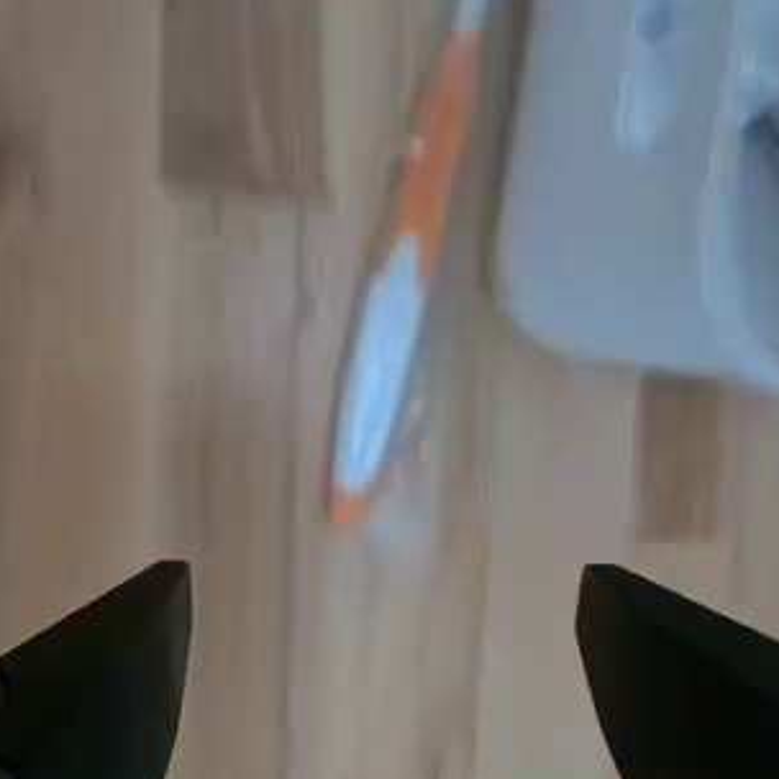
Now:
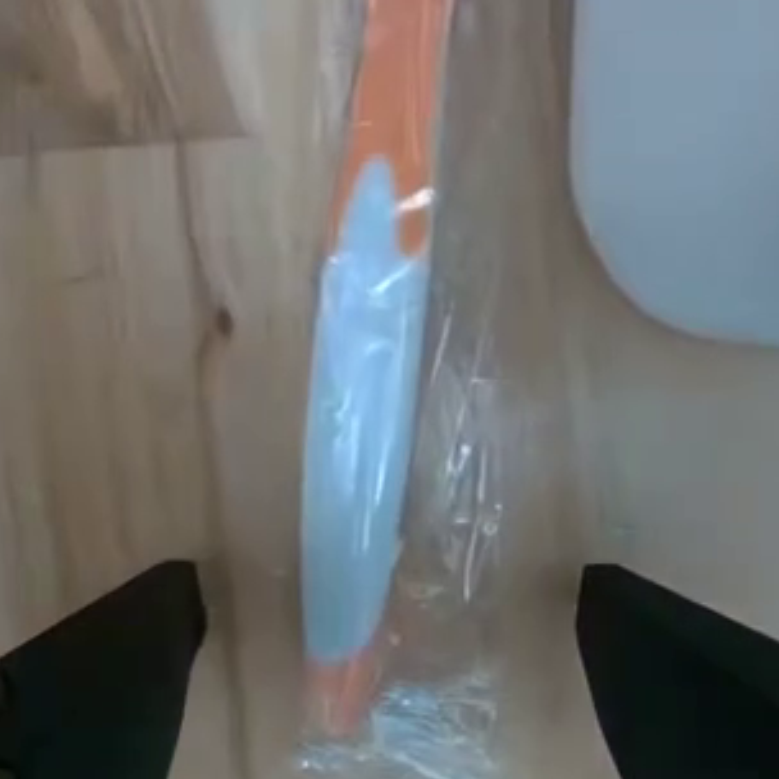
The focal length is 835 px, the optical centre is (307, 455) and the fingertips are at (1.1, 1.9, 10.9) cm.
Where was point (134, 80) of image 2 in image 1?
[279, 153]
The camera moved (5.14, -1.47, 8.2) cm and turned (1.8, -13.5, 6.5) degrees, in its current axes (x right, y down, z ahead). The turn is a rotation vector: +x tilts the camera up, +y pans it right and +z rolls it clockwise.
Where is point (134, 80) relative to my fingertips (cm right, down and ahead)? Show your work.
In image 1: (279, 153)
Lens distortion: small
With the camera's turn undone = (279, 153) rotated by (-1.8, 13.5, -6.5) degrees = (444, 172)
Shift in x = 444 − 134 = 310 px
Pixels from centre = 444 − 307 = 137 px
Depth = (focal length × move right − pixels from centre × move ahead) ÷ shift = (835 × 5.14 − 137 × 8.2) ÷ 310 = (4291.9 − 1123.4) ÷ 310 = 3168.5 ÷ 310 = 10.2 cm
Right of the camera = (x − centre x) × depth ÷ focal length = (134 − 307) × 10.2 ÷ 835 = -2.1 cm
Down from the camera = (y − centre y) × depth ÷ focal length = (80 − 455) × 10.2 ÷ 835 = -4.6 cm
From the fingertips = (right, down, depth) − fingertips = (-2.1, -4.6, 10.2) − (1.1, 1.9, 10.9) = (-3.2, -6.5, -0.7) cm
Between the fingers? no
